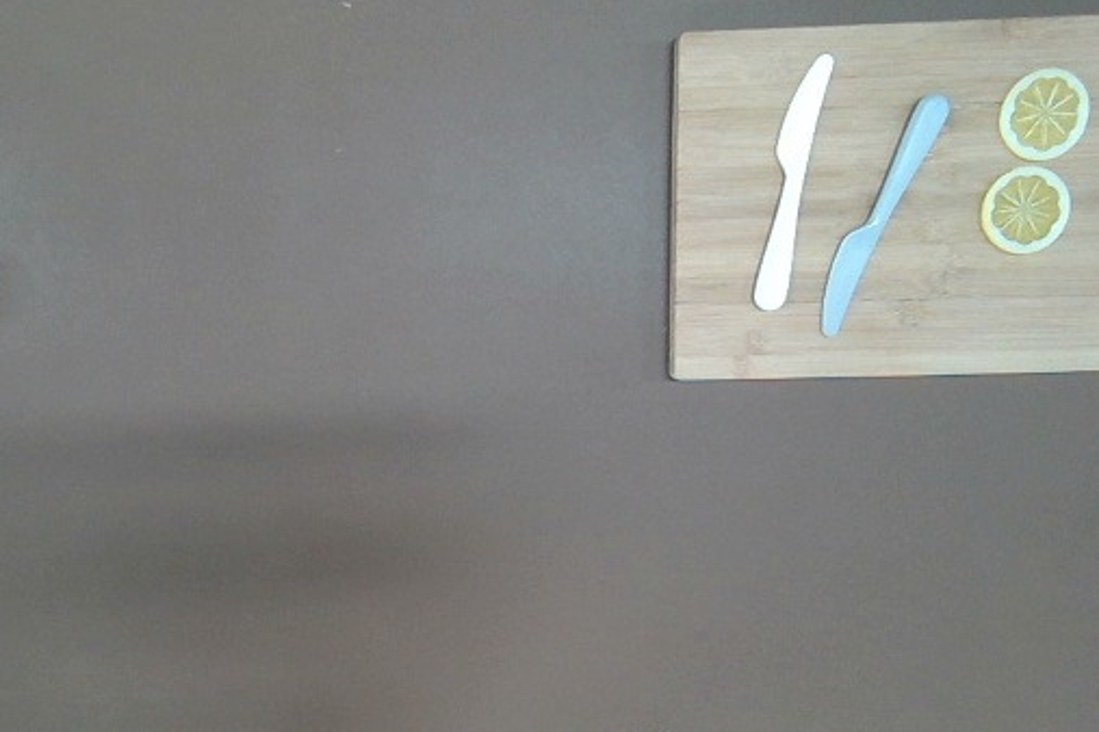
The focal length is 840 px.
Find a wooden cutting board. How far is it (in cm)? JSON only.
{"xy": [716, 206], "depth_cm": 59.0}
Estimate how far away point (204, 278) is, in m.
0.623
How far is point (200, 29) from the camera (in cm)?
59.4
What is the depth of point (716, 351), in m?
0.605
